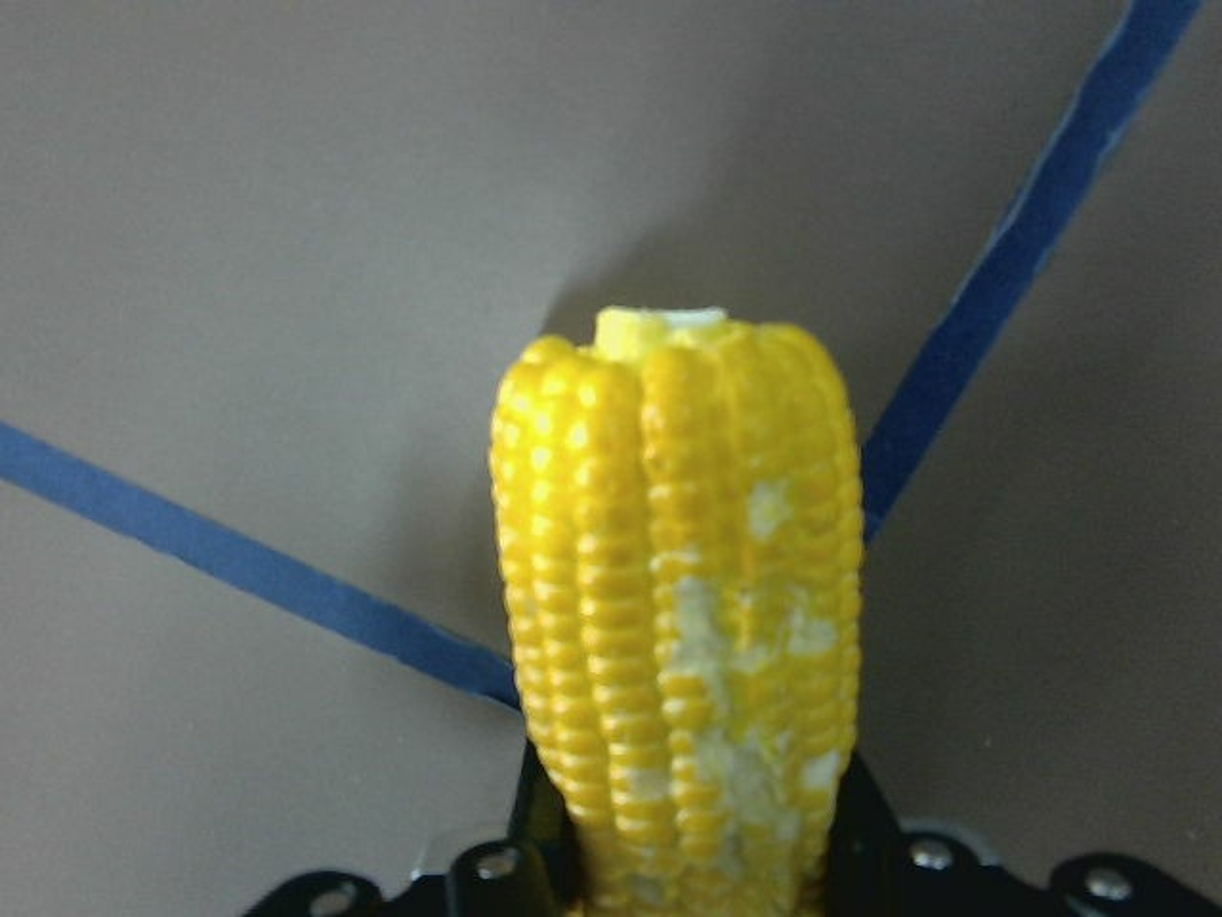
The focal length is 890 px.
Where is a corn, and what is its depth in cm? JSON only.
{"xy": [676, 486], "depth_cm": 10.3}
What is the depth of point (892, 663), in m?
0.158
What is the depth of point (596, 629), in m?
0.110
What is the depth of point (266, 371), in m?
0.146
